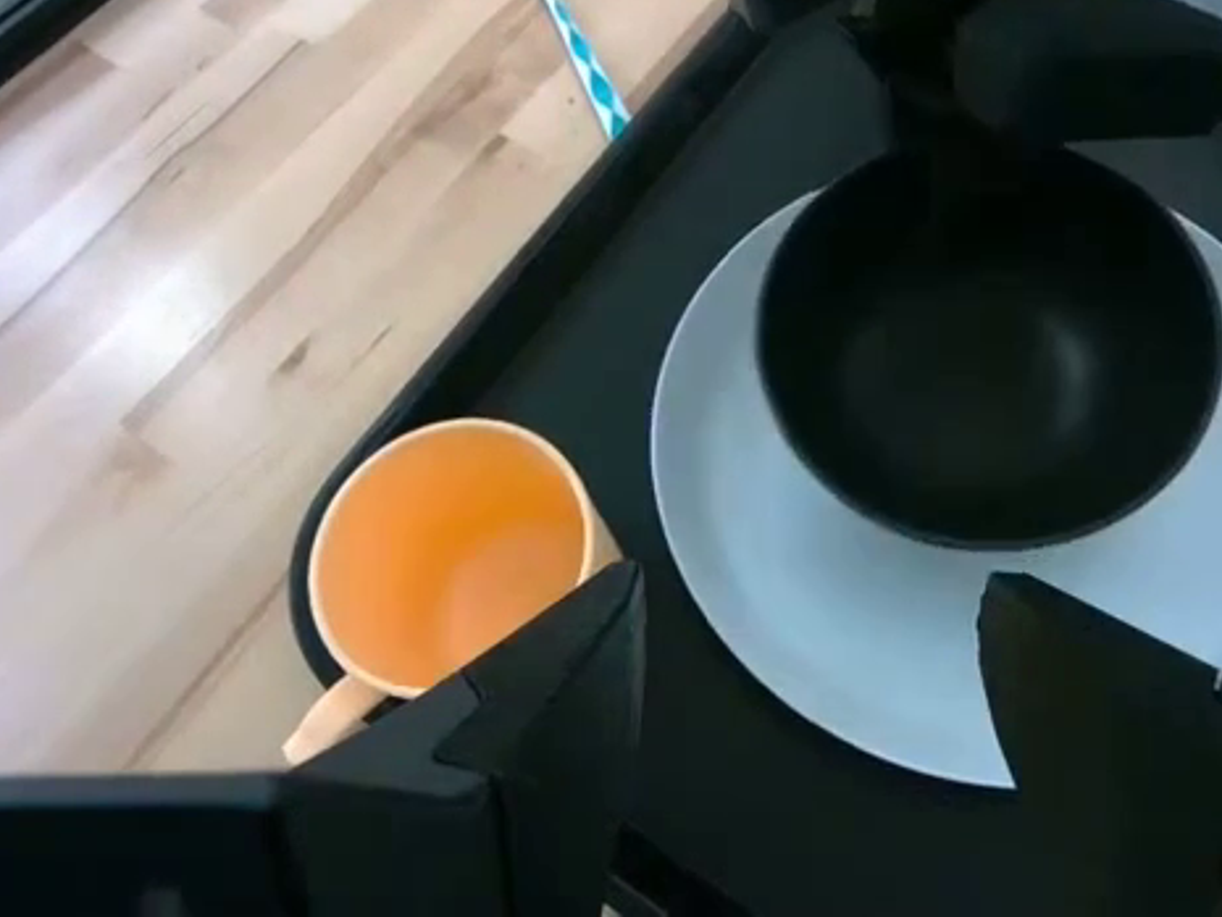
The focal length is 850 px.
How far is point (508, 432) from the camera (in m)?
0.283
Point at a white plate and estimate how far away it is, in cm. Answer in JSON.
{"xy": [837, 603], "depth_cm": 34.1}
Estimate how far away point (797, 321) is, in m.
0.322
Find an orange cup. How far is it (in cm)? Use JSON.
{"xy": [461, 537], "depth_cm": 33.0}
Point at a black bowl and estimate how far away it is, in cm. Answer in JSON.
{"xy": [994, 324], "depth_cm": 35.2}
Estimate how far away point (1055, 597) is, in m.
0.095
